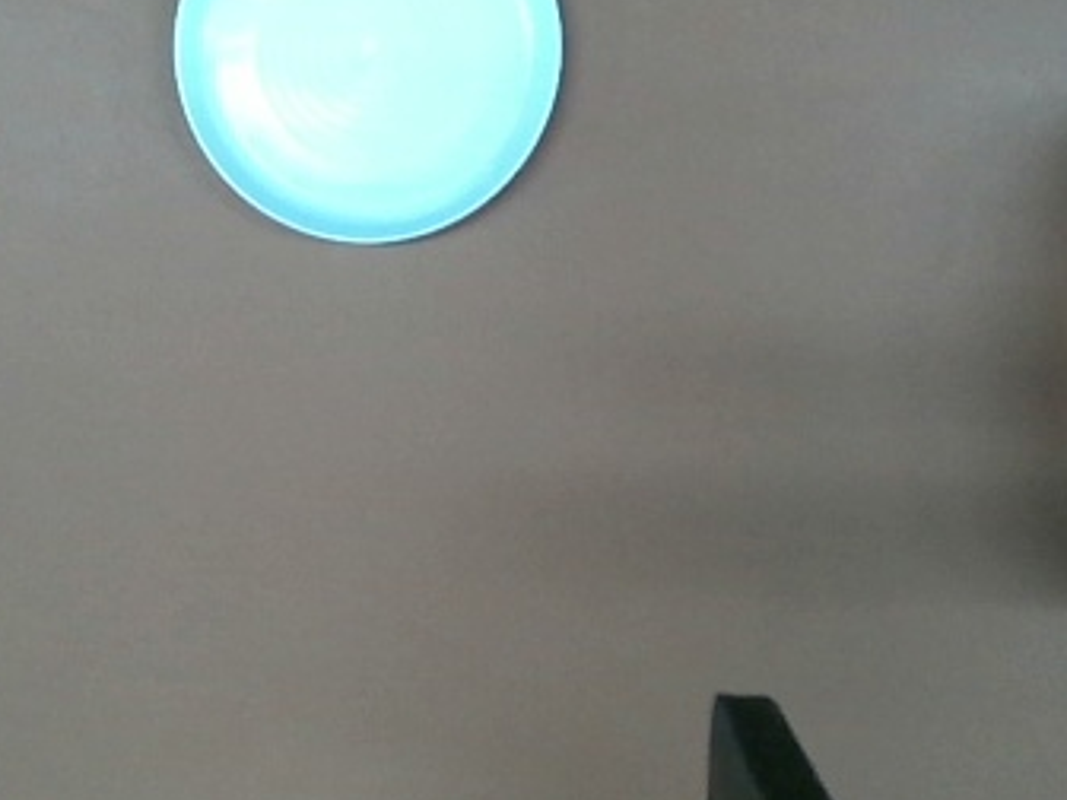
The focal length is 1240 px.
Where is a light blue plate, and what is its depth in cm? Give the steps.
Pixel: (366, 33)
Edge pixels: (176, 47), (560, 47)
Size in the image = 560 - 176 = 384 px
True size: about 18.4 cm
Depth = focal length * true size / size in the image = 1240 * 18.4 / 384 = 59.4 cm
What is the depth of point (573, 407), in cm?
61.7
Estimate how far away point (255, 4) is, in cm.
59.3
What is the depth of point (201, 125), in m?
0.59
